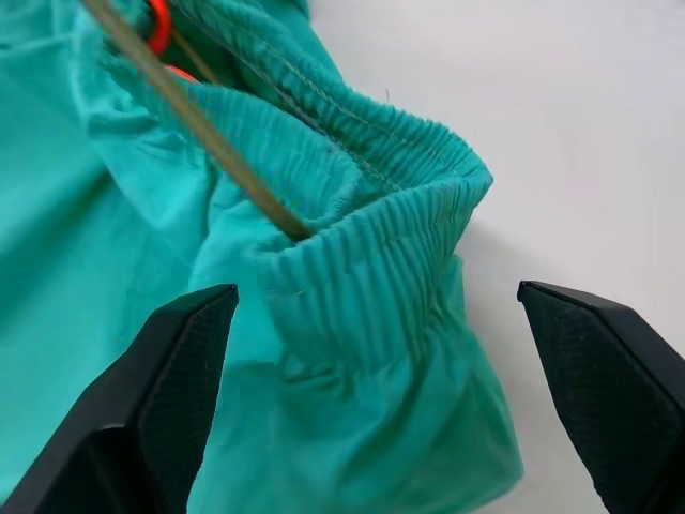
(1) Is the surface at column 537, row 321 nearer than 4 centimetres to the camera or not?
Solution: No.
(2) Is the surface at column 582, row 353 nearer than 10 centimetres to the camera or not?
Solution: Yes.
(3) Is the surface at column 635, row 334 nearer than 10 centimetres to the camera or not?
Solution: Yes.
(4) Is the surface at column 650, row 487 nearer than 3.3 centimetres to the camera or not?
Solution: No.
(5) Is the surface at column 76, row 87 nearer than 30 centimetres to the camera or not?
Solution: Yes.
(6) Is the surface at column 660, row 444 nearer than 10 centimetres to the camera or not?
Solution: Yes.
